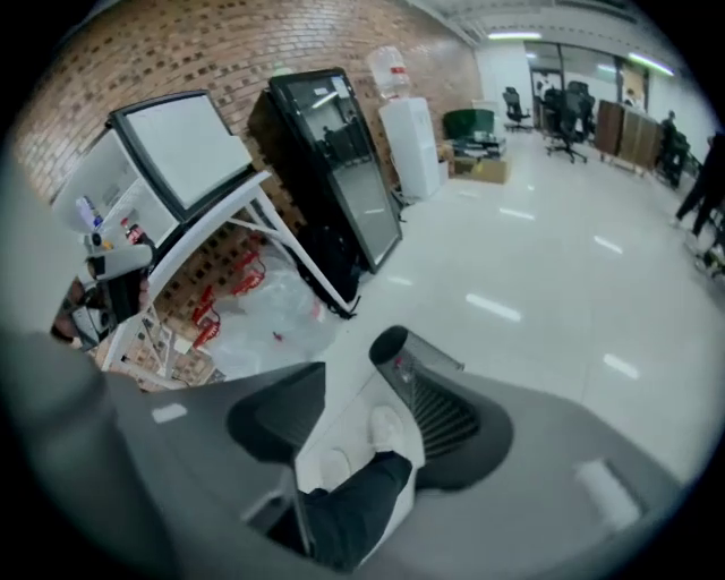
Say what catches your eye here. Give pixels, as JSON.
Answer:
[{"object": "water dispenser", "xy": [410, 142]}, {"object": "brick wall", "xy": [227, 47]}, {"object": "black glass-fronted cabinet", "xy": [329, 158]}]

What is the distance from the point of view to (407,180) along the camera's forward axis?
1.36 meters

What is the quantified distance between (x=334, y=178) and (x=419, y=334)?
0.75 m

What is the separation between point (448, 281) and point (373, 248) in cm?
43.7

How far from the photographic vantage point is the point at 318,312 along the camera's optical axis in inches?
29.19

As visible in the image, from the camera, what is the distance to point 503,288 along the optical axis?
682 millimetres

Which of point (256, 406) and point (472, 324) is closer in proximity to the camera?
point (256, 406)

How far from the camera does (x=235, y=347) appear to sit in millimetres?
498

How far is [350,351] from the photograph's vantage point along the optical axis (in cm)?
77.9

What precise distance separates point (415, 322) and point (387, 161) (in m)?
1.47

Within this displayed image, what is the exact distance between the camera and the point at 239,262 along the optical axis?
84.8cm

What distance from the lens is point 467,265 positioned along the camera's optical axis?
838 millimetres

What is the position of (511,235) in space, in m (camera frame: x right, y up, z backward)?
(0.902, 0.299, -0.841)

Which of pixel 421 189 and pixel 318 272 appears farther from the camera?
pixel 421 189

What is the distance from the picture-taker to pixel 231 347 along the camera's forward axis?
49.1 cm

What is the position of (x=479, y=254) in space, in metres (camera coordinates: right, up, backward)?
(0.645, 0.165, -0.849)

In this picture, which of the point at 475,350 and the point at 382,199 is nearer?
the point at 475,350

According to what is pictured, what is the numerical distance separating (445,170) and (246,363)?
2.08m
